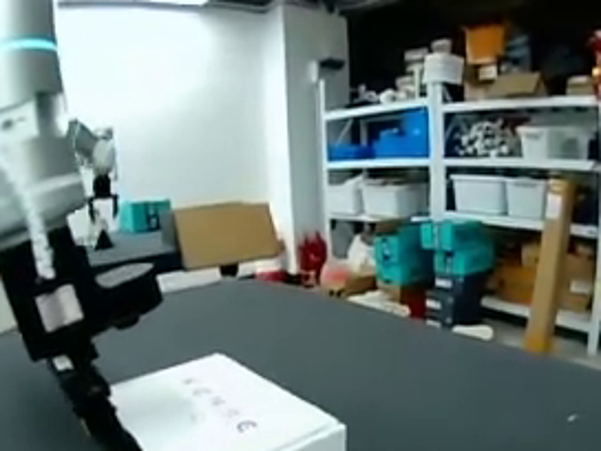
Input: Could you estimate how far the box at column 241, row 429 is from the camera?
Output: 0.33 m.
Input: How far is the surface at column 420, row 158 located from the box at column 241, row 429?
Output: 3.01 m.
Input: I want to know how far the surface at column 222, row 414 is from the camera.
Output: 0.36 m.
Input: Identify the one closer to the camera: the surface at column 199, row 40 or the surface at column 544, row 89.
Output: The surface at column 544, row 89.
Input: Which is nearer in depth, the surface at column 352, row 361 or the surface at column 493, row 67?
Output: The surface at column 352, row 361.
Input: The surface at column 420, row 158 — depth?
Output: 3.14 m.
